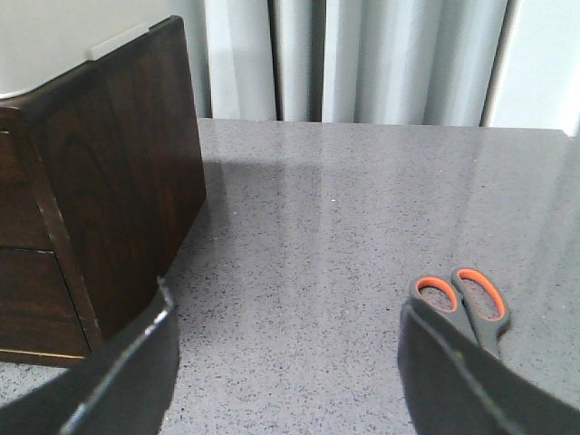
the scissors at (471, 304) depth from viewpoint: 378 mm
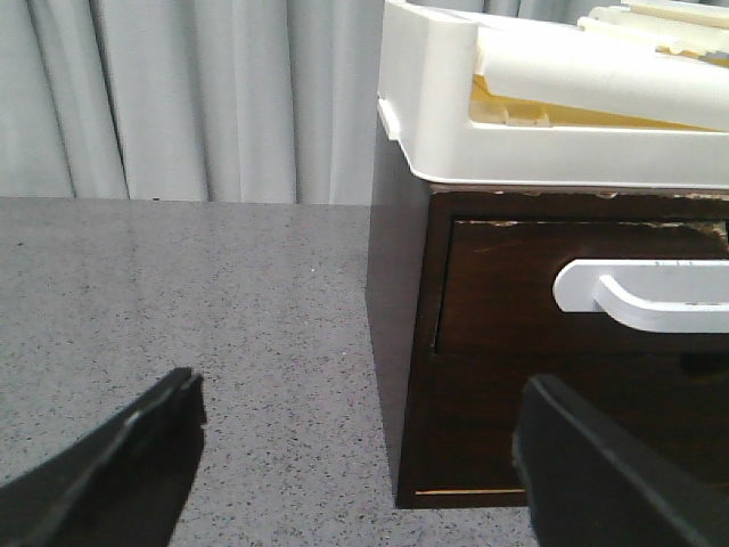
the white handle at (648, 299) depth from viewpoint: 285 mm
